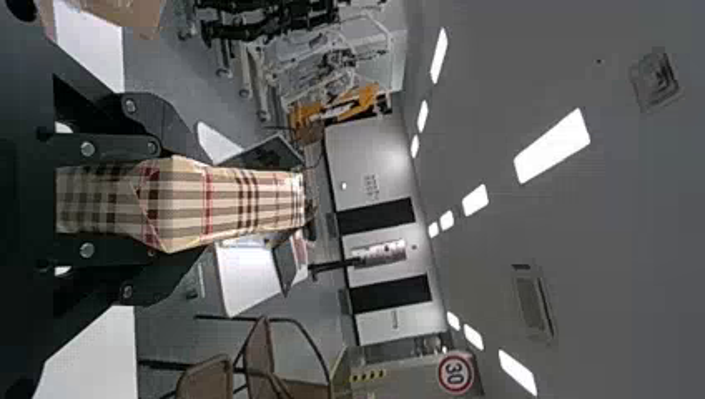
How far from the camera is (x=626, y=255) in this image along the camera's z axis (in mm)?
2277

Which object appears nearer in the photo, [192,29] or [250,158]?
[250,158]

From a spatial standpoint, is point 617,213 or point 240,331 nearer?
point 617,213

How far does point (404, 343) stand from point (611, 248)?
21.237 ft

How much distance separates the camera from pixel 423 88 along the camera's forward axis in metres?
7.097

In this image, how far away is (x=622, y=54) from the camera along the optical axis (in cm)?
200.6

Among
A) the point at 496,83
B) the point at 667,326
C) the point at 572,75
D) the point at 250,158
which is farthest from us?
the point at 496,83

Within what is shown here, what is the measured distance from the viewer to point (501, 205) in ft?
13.923

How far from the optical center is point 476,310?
603.0 cm

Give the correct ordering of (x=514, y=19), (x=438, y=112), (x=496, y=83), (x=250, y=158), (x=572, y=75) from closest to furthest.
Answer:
(x=250, y=158) < (x=572, y=75) < (x=514, y=19) < (x=496, y=83) < (x=438, y=112)

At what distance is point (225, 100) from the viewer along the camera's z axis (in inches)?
134.89

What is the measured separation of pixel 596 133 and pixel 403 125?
6.313m

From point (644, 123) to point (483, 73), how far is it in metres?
2.370

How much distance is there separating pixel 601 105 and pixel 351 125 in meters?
6.547

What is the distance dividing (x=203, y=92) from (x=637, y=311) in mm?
3514

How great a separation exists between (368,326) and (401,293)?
106.3 centimetres

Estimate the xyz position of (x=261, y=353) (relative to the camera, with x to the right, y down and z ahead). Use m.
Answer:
(-0.519, 0.844, 1.953)

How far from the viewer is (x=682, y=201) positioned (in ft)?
5.905

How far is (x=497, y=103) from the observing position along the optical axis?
12.535 ft

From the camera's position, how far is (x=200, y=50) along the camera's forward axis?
305.5cm

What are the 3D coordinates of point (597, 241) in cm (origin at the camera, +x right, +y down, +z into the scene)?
(170.1, 31.1, 253.7)

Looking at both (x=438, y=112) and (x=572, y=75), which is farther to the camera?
(x=438, y=112)

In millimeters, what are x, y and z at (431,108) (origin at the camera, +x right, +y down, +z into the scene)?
(1380, -1665, 6733)
